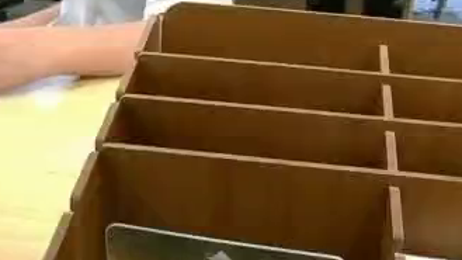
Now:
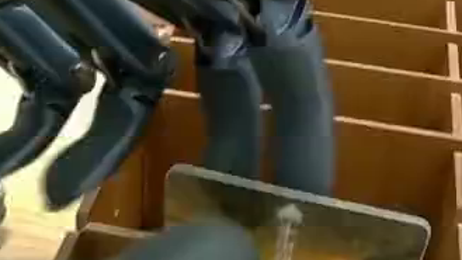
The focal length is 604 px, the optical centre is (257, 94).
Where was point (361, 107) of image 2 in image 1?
[306, 149]
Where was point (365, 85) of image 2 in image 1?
[307, 128]
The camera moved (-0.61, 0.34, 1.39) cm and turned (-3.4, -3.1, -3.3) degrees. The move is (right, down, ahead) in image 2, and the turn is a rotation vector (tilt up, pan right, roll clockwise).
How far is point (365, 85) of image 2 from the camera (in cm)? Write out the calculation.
Same point in image 1: (307, 128)
Lens distortion: small
Without the rotation = (307, 128) rotated by (3.4, 3.1, 3.3) degrees = (339, 96)
Shift in x = 339 - 365 = -26 px
Pixels from centre = 339 - 257 = 82 px
Depth = (focal length · move right - pixels from centre · move ahead) / shift = (604 · (-0.61) - 82 · 1.39) / (-26) = (-368.44 - 113.98) / (-26) = -482.42 / (-26) = 18.6 cm
